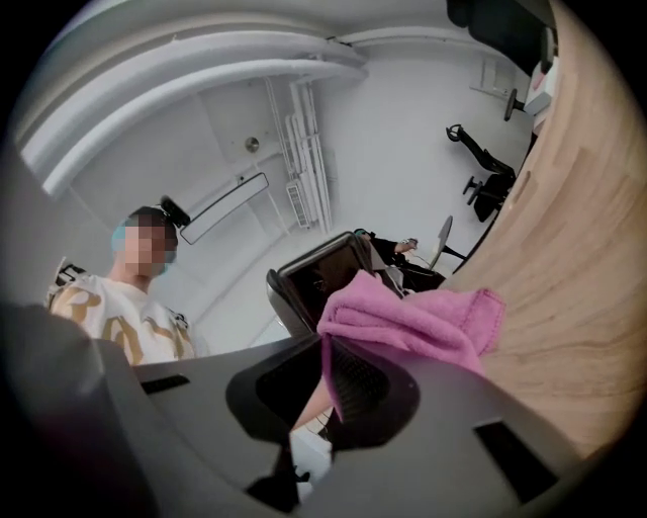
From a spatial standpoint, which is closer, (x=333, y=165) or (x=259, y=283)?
(x=333, y=165)

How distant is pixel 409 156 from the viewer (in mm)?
1558

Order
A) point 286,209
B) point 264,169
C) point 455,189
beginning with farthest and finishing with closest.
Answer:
point 286,209 → point 264,169 → point 455,189

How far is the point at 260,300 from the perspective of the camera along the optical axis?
8.565 ft

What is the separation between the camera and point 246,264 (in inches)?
111.45

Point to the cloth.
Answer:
(414,319)

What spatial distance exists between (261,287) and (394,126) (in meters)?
3.252

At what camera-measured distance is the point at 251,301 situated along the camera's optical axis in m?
2.612

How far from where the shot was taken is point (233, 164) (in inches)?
68.66

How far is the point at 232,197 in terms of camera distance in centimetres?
153.6

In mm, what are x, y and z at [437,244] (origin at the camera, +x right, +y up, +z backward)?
(1302, 186, -1579)

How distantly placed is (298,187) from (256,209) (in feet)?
2.839

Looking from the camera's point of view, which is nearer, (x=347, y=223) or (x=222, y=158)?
(x=222, y=158)

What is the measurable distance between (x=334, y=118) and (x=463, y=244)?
2.609 metres

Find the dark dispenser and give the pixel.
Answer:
(324, 272)

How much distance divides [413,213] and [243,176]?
261.2cm

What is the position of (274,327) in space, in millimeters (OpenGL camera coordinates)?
(-878, -1124, -2366)

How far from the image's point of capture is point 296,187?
2259 mm

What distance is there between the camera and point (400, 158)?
165.3cm
